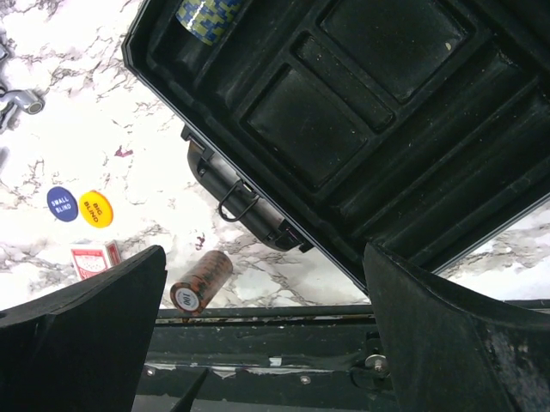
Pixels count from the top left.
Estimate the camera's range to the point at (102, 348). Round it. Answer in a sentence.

The point at (102, 348) has a depth from the camera of 9 centimetres.

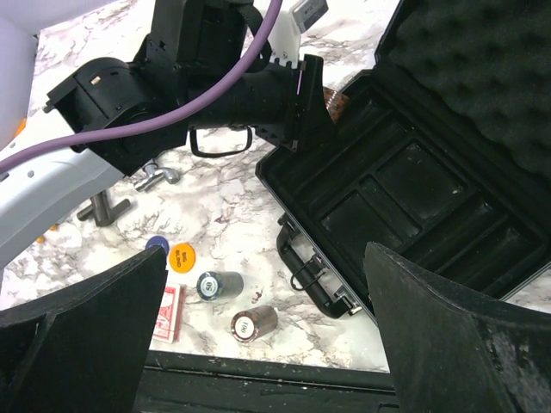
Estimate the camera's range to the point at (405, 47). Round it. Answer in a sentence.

The point at (405, 47) has a depth from the camera of 42 centimetres.

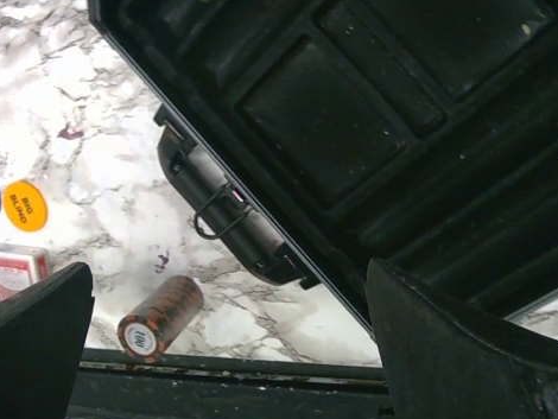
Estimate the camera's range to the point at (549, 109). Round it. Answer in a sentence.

The point at (549, 109) has a depth from the camera of 27 centimetres.

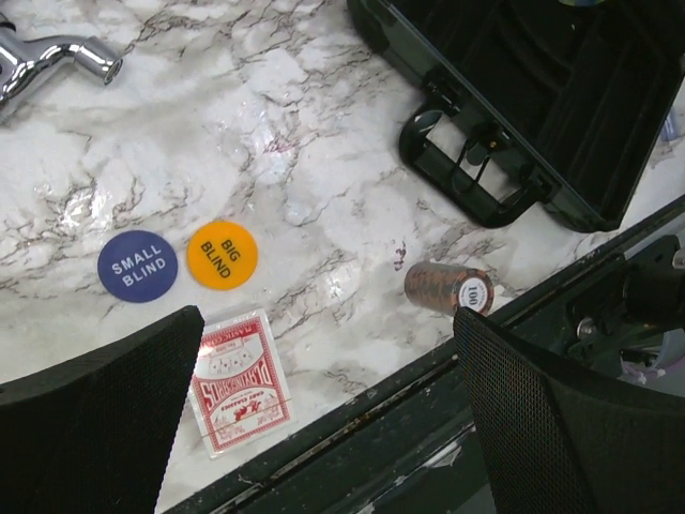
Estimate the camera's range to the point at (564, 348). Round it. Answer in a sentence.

The point at (564, 348) has a depth from the camera of 45 centimetres.

